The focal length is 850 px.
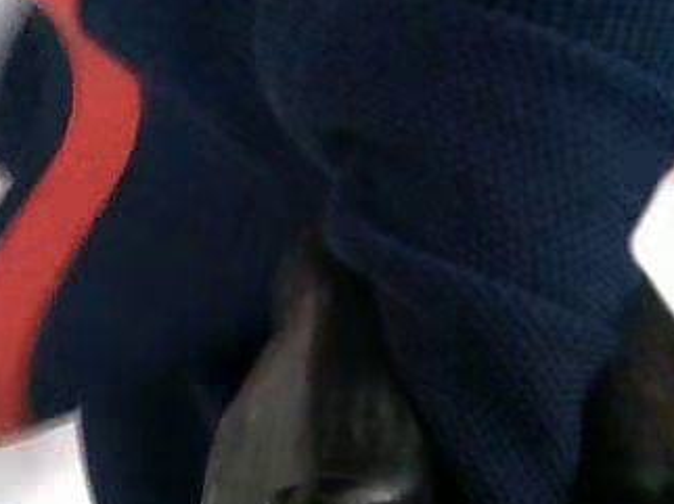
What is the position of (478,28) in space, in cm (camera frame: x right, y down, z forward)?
(1.0, -1.5, 5.7)

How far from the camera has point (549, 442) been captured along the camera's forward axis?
0.057m

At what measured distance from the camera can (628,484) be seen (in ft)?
0.181

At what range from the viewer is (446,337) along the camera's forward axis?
0.057 m

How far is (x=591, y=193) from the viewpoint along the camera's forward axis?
0.057 m

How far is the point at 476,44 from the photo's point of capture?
57 mm

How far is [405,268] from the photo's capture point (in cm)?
5.8

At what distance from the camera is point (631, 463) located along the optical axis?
0.055 metres

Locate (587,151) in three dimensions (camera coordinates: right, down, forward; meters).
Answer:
(0.017, -0.007, 0.057)

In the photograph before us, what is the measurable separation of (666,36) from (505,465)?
3.2cm

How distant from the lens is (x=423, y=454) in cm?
5.7

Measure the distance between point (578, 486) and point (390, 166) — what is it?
26 mm

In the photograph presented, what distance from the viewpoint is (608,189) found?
0.057 meters

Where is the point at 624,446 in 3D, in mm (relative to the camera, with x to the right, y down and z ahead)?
(19, 13, 56)
